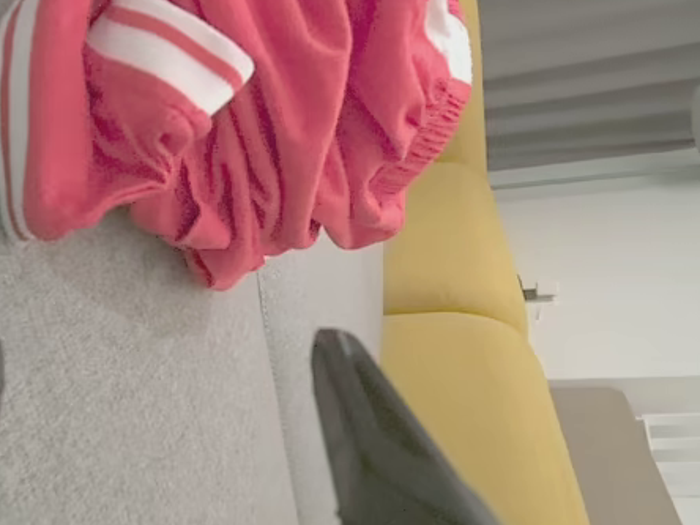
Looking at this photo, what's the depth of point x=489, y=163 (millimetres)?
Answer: Around 3984 millimetres.
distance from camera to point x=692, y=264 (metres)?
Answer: 2.738 metres from the camera.
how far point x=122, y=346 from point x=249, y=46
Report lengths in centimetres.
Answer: Just about 9.5 centimetres.
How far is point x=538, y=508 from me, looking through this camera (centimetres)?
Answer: It's roughly 121.4 centimetres from the lens.
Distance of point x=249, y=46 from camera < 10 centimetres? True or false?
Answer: false
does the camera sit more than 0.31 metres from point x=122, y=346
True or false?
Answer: false
